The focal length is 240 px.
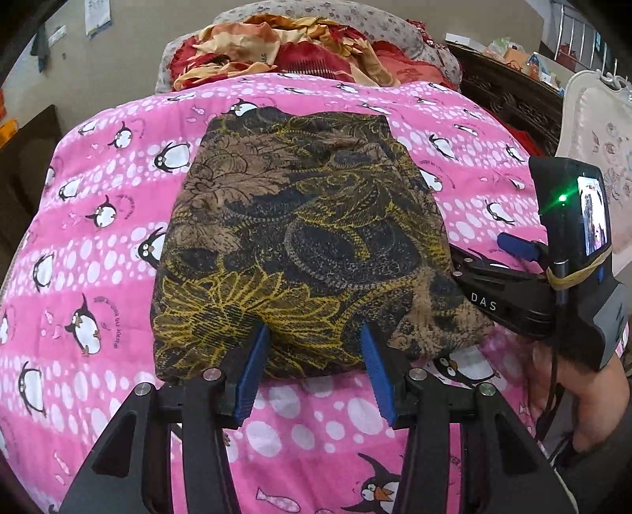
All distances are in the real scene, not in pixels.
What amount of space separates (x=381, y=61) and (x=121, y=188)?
93.5 cm

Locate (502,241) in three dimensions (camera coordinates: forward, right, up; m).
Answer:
(0.201, 0.197, 0.025)

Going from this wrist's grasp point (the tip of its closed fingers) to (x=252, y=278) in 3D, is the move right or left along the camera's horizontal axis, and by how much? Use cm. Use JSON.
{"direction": "left", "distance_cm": 3.7}

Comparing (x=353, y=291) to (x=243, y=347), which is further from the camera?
(x=353, y=291)

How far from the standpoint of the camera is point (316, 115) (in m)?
0.252

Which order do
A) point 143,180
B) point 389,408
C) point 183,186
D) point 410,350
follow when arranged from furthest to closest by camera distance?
point 143,180 > point 183,186 > point 410,350 > point 389,408

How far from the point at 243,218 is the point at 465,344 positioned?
17.4 cm

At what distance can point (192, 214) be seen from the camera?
0.548 feet

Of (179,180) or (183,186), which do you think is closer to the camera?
(183,186)

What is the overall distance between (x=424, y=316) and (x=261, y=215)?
0.126 metres

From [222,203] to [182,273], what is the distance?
67 mm

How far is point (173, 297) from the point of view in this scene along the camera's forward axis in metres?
0.128

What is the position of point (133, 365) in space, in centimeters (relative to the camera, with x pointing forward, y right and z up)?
(12.5, -13.0, -7.1)

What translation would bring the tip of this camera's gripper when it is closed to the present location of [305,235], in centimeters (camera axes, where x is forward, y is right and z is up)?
(2.1, -0.7, 5.3)

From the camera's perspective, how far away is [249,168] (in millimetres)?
209

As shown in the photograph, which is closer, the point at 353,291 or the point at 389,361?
the point at 389,361

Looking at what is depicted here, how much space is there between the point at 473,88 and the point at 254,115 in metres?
1.312

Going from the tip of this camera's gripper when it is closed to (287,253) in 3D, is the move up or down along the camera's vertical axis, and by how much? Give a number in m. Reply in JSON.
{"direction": "up", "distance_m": 0.042}

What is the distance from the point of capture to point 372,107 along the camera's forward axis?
300 mm

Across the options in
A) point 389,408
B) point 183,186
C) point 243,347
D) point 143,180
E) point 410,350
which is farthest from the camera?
point 143,180

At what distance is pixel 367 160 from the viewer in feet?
0.680

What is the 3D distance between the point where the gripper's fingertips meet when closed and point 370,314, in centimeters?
3.2

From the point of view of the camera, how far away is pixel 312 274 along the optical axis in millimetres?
139

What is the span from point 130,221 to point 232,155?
0.424 feet

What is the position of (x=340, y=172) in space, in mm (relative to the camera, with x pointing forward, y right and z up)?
(191, 20, 76)

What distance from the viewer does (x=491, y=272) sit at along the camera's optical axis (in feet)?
0.410

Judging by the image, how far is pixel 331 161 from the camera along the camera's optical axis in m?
0.222
